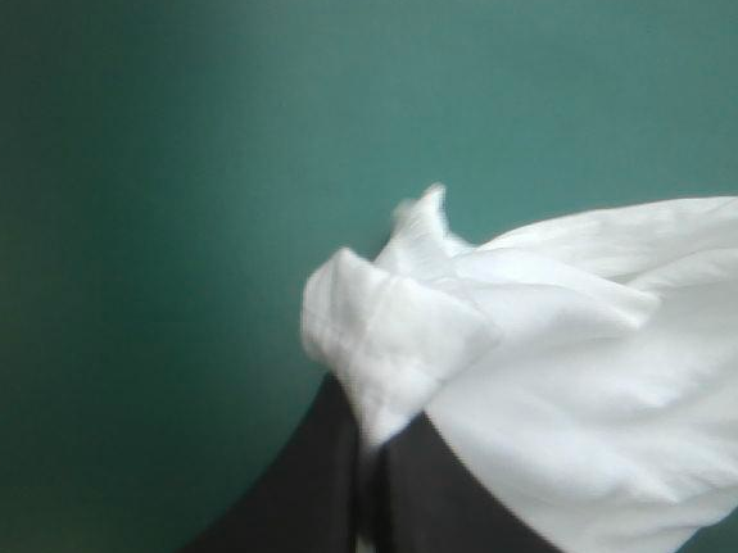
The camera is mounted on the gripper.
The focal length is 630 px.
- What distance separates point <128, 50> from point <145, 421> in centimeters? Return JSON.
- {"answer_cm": 20.4}
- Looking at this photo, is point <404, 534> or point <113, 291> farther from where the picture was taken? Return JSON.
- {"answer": "point <113, 291>"}
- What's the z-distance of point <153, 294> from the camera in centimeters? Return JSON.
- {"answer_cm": 32.8}
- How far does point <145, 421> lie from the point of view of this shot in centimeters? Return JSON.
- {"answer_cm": 31.6}
